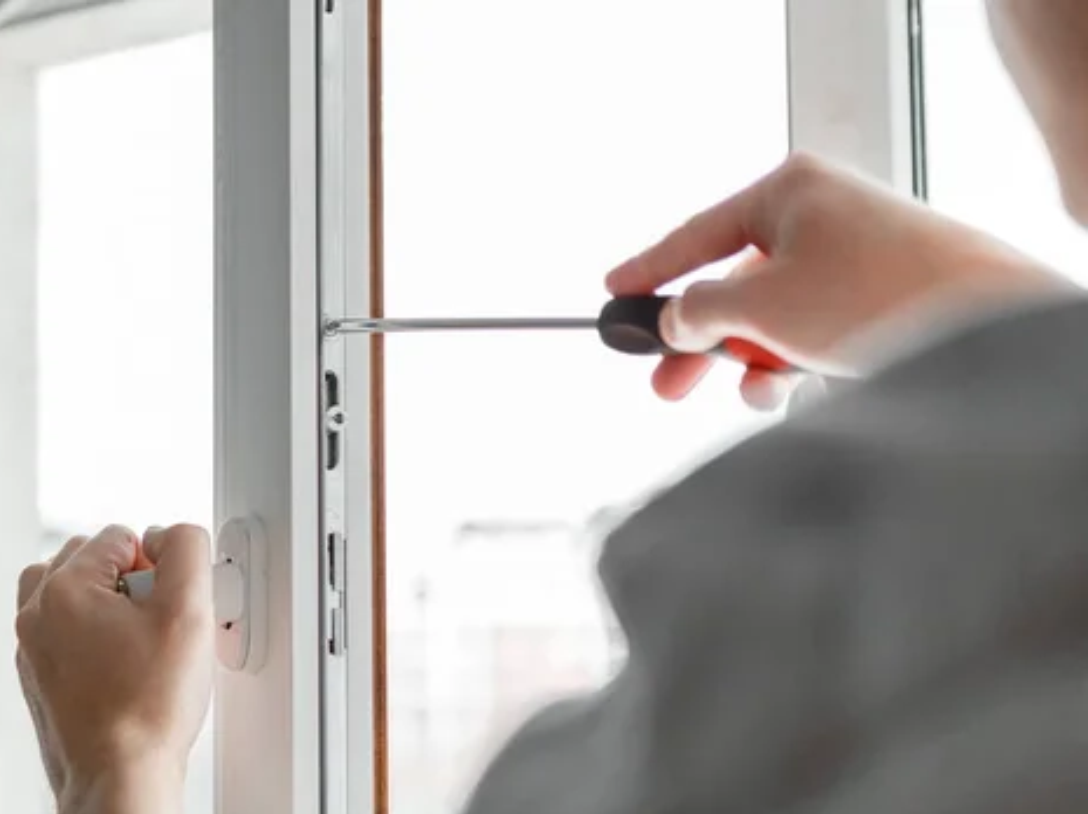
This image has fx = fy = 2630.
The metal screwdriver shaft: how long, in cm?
12.4
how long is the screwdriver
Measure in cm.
19.2
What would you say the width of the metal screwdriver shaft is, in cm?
0.5
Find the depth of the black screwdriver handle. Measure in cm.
107.5
